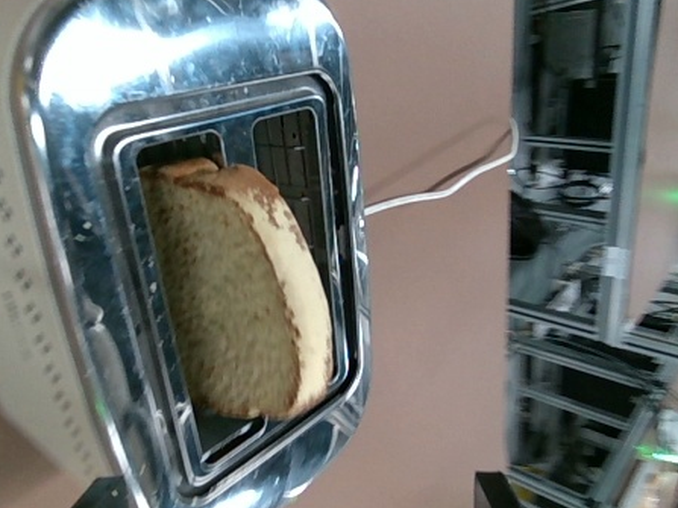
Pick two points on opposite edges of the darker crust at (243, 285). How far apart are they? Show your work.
Real size ≈ 10.2 cm
Endpoints: (215, 162), (274, 419)
Apparent size = √((274 - 215)² + (419 - 162)²) = 264 px
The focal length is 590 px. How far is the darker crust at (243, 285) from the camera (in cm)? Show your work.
Depth = focal length × real size / apparent size = 590 × 10.2 / 264 = 22.8 cm
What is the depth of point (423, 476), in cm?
79.6
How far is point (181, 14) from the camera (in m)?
0.19
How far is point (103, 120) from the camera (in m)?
0.18
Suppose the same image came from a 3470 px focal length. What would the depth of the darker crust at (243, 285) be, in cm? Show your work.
Depth = focal length × real size / apparent size = 3470 × 10.2 / 264 = 134.1 cm
